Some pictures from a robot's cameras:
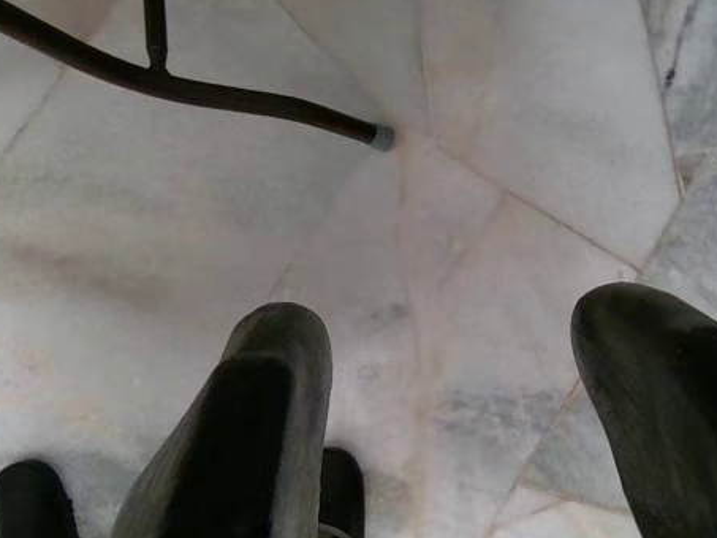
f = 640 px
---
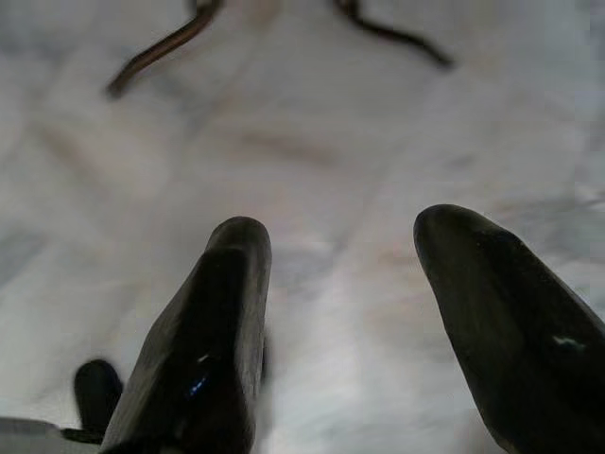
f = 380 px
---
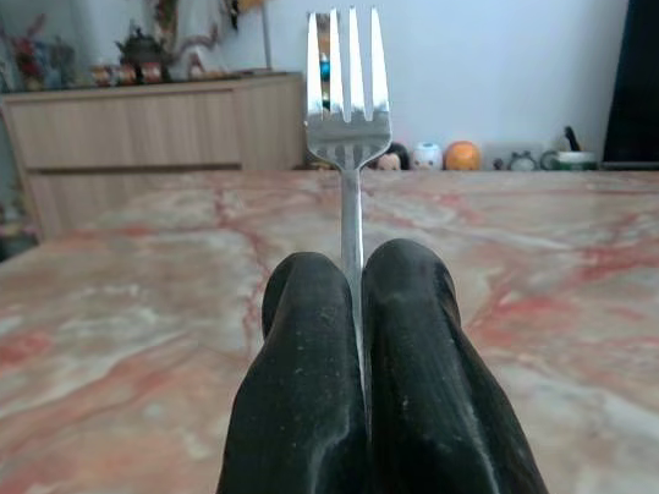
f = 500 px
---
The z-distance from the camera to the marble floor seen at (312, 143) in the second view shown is 28.1 inches.
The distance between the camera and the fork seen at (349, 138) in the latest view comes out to 5.3 inches.
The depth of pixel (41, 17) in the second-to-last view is 31.0 inches.
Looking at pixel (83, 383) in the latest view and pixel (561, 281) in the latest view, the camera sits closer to pixel (83, 383) in the latest view.
